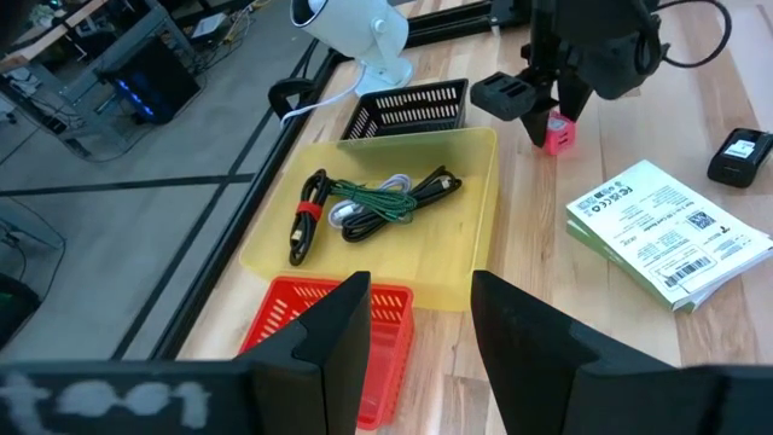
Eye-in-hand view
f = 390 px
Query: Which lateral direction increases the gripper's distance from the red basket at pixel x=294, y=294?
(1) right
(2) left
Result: 1
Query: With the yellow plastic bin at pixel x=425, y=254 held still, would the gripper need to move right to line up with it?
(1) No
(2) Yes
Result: 2
